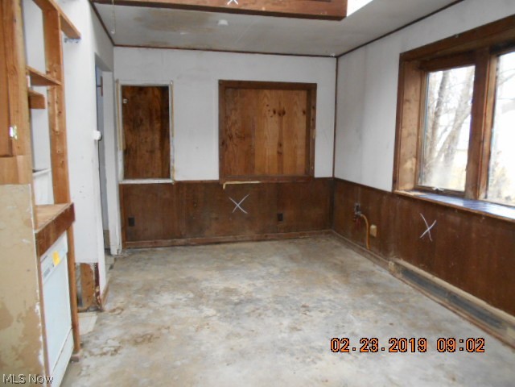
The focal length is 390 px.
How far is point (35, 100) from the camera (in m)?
2.16
